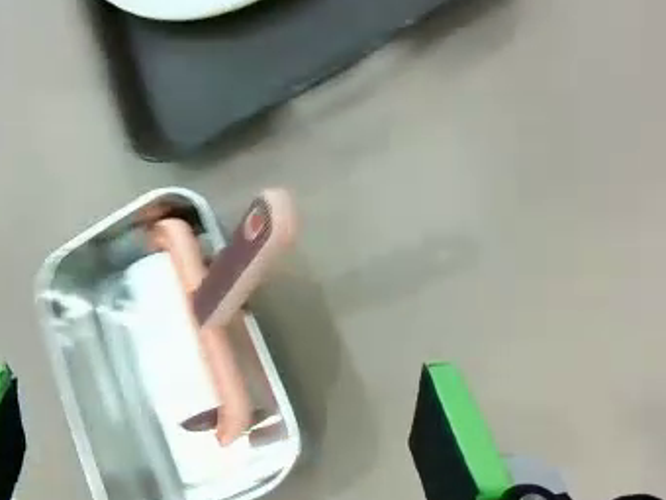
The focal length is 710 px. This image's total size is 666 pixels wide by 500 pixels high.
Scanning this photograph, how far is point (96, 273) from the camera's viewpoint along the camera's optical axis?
44.4 centimetres

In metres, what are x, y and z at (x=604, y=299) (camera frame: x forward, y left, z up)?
(0.367, -0.148, -0.028)

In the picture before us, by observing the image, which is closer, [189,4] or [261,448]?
[261,448]

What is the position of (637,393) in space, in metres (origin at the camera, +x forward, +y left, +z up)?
(0.349, -0.162, -0.076)

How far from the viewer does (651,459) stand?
33.7cm

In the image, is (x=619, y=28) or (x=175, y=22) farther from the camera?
(x=175, y=22)

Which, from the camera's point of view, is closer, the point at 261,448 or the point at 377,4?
the point at 261,448

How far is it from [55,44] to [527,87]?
378 millimetres

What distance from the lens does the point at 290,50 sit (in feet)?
1.507

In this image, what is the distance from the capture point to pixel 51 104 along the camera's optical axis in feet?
1.722

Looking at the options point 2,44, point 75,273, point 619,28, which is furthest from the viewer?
point 2,44

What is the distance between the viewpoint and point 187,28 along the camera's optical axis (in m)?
0.493

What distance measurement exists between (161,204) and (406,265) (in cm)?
14.7

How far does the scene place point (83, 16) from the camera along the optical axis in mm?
538

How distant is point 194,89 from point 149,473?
0.259 m

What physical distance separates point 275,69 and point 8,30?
0.280 m

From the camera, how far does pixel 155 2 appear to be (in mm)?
481

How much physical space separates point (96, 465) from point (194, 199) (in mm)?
164

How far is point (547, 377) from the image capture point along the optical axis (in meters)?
0.367

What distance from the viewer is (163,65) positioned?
490 mm

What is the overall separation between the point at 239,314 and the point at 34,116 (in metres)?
0.280

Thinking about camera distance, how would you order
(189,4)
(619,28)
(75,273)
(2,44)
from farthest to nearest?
(2,44) → (189,4) → (75,273) → (619,28)

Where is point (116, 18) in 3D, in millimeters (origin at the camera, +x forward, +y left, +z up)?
(514, 166, 180)
